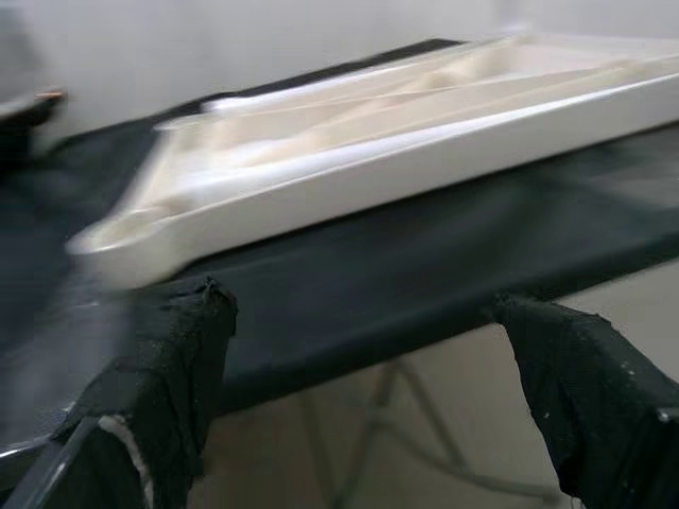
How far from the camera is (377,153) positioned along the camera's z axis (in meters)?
0.285

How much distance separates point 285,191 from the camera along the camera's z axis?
0.275 m

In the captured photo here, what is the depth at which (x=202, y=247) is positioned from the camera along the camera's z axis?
0.278 meters

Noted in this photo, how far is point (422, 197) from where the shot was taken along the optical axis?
11.93 inches

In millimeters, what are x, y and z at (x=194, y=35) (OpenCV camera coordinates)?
(-288, -429, 822)

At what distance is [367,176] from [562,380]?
8.67 inches

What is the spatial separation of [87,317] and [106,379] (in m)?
0.237

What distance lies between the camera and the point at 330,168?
296mm

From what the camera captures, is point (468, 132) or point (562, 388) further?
point (468, 132)

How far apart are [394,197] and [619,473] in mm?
244

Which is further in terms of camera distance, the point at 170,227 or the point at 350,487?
the point at 350,487

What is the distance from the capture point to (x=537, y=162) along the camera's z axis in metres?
0.315

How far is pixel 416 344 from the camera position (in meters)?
0.213

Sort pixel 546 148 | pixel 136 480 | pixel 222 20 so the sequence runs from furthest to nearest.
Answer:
pixel 222 20 → pixel 546 148 → pixel 136 480

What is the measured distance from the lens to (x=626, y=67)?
0.343 m

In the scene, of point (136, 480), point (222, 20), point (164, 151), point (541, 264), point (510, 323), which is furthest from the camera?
point (222, 20)

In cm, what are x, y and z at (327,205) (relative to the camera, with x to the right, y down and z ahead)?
(-1.1, -3.5, 28.5)

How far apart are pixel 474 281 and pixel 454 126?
0.119 m

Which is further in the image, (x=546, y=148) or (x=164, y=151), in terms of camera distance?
(x=164, y=151)

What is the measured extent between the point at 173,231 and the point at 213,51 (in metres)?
0.710

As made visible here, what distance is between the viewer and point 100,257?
0.854 ft

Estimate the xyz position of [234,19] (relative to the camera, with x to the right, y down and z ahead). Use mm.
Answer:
(-211, -463, 827)

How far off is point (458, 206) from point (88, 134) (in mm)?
809
